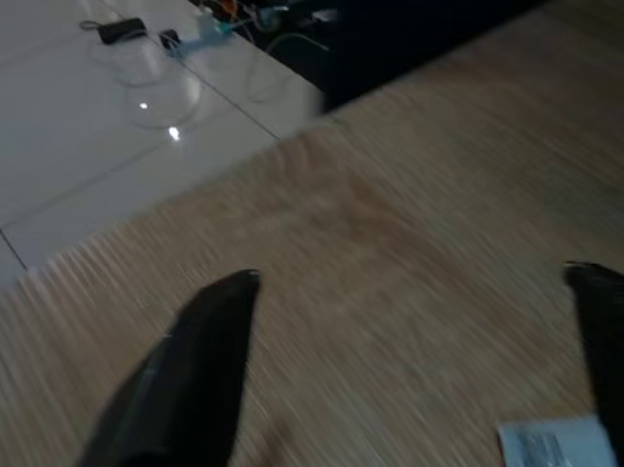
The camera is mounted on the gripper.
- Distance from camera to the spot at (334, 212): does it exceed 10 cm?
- yes
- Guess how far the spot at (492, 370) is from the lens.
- The depth is 16.9 cm.
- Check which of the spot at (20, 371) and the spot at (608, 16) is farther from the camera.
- It's the spot at (608, 16).
